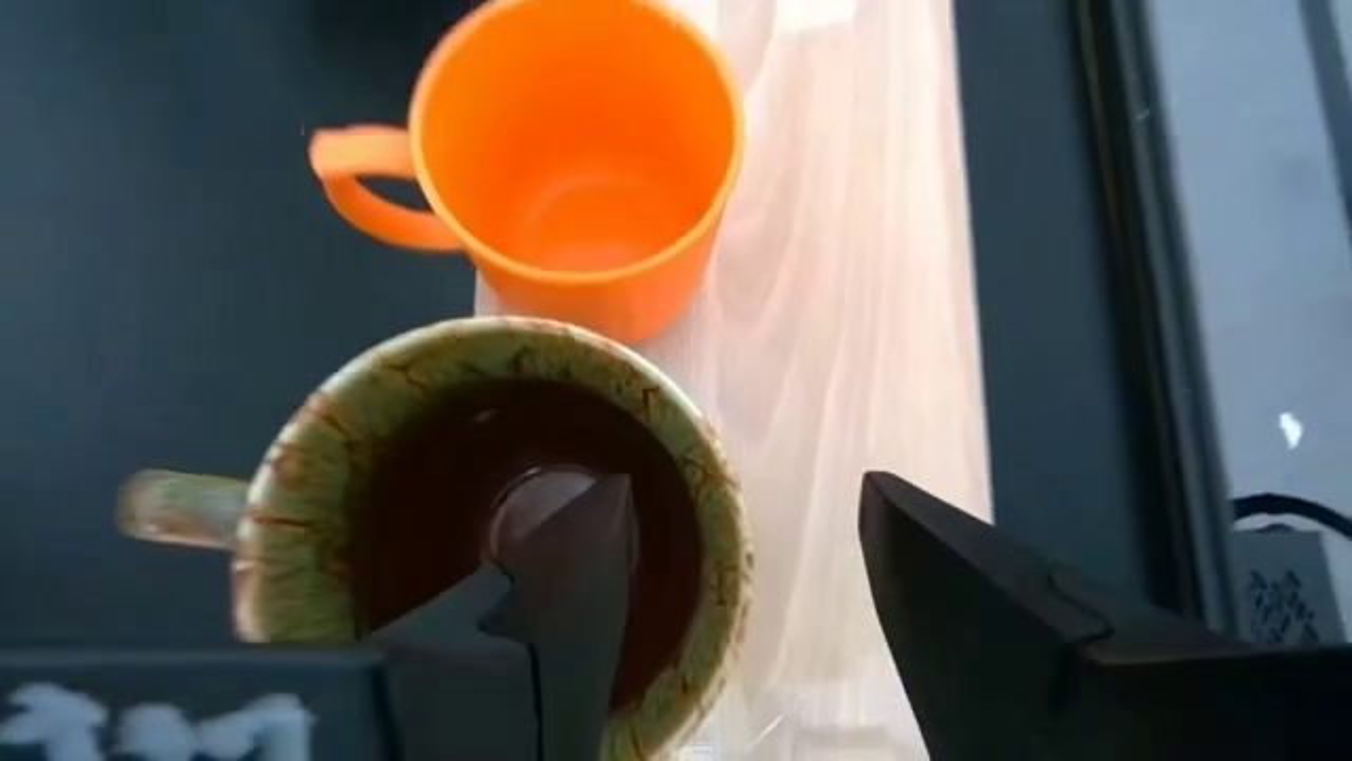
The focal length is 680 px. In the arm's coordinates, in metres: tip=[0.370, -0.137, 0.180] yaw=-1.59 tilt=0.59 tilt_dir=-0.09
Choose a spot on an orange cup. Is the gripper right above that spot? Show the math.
Orange cup: pixel (565, 149)
Where the gripper would land: (725, 505)
Offset right in the picture ≈ -0.050 m
Offset up in the picture ≈ 0.134 m
Picture right, in the arm's axes = (cos(yaw), sin(yaw)) = (cos(-1.59), sin(-1.59)) = (-0.019, -1.000)
Picture up, in the arm's axes = (-sin(yaw), cos(yaw)) = (1.000, -0.019)
Move = offset right * picture right + offset up * picture up = -0.050 * (-0.019, -1.000) + 0.134 * (1.000, -0.019) = (0.135, 0.047) m
Target = tip + move = (0.370, -0.137) + (0.135, 0.047) = (0.505, -0.090) m
Length of the move = sqrt(0.135^2 + 0.047^2) = 0.143 m
Lined up (within 0.02 m)? 0.143 >= 0.02, so no
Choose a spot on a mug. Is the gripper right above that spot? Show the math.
Mug: pixel (275, 518)
Where the gripper would land: (725, 505)
Offset right in the picture ≈ -0.091 m
Offset up in the picture ≈ -0.004 m
Picture right, in the arm's axes = (cos(yaw), sin(yaw)) = (cos(-1.59), sin(-1.59)) = (-0.019, -1.000)
Picture up, in the arm's axes = (-sin(yaw), cos(yaw)) = (1.000, -0.019)
Move = offset right * picture right + offset up * picture up = -0.091 * (-0.019, -1.000) + (-0.004) * (1.000, -0.019) = (-0.002, 0.091) m
Target = tip + move = (0.370, -0.137) + (-0.002, 0.091) = (0.368, -0.046) m
Length of the move = sqrt((-0.002)^2 + 0.091^2) = 0.091 m
Lined up (within 0.02 m)? 0.091 >= 0.02, so no
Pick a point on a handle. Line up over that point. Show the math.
Handle: pixel (180, 508)
Where the gripper would land: (725, 505)
Offset right in the picture ≈ -0.121 m
Offset up in the picture ≈ -0.001 m
Picture right, in the arm's axes = (cos(yaw), sin(yaw)) = (cos(-1.59), sin(-1.59)) = (-0.019, -1.000)
Picture up, in the arm's axes = (-sin(yaw), cos(yaw)) = (1.000, -0.019)
Move = offset right * picture right + offset up * picture up = -0.121 * (-0.019, -1.000) + (-0.001) * (1.000, -0.019) = (0.001, 0.121) m
Target = tip + move = (0.370, -0.137) + (0.001, 0.121) = (0.371, -0.016) m
Length of the move = sqrt(0.001^2 + 0.121^2) = 0.121 m
Already lined up (within 0.02 m)? 0.121 >= 0.02, so no
